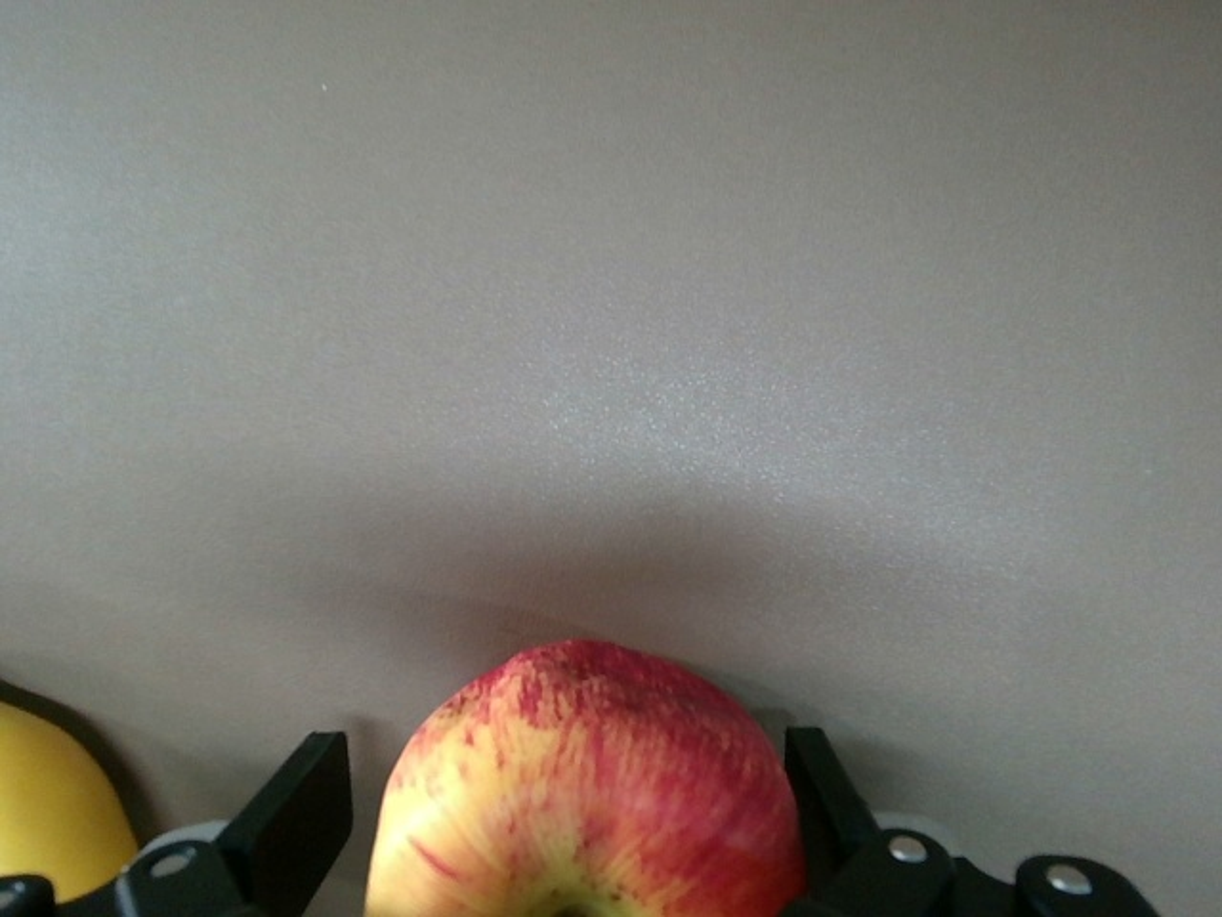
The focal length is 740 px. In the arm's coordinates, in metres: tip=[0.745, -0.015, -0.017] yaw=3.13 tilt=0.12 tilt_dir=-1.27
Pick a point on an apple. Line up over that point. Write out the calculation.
Apple: at (583, 795)
Where the gripper would land: (570, 746)
Offset right in the image ≈ 0.008 m
Offset up in the image ≈ 0.013 m, ignoring height (the point only appears below the landing spot because of the viewpoint)
Image right, in the arm's axes = (cos(yaw), sin(yaw)) = (cos(3.13), sin(3.13)) = (-1.000, 0.012)
Image up, in the arm's axes = (-sin(yaw), cos(yaw)) = (-0.012, -1.000)
Move = offset right × image right + offset up × image up = 0.008 × (-1.000, 0.012) + 0.013 × (-0.012, -1.000) = (-0.008, -0.013) m
New position = tip + move = (0.745, -0.015) + (-0.008, -0.013) = (0.737, -0.028) m
Distance to move = √((-0.008)² + (-0.013)²) = 0.015 m
Already lined up (within 0.02 m)? 0.015 < 0.02, so yes
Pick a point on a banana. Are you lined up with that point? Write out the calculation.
Banana: at (50, 812)
Where the gripper would land: (570, 746)
Offset right in the image ≈ -0.097 m
Offset up in the image ≈ -0.003 m
Image right, in the arm's axes = (cos(yaw), sin(yaw)) = (cos(3.13), sin(3.13)) = (-1.000, 0.012)
Image up, in the arm's axes = (-sin(yaw), cos(yaw)) = (-0.012, -1.000)
Move = offset right × image right + offset up × image up = -0.097 × (-1.000, 0.012) + (-0.003) × (-0.012, -1.000) = (0.097, 0.002) m
New position = tip + move = (0.745, -0.015) + (0.097, 0.002) = (0.842, -0.013) m
Distance to move = √(0.097² + 0.002²) = 0.097 m
Lined up (within 0.02 m)? 0.097 ≥ 0.02, so no
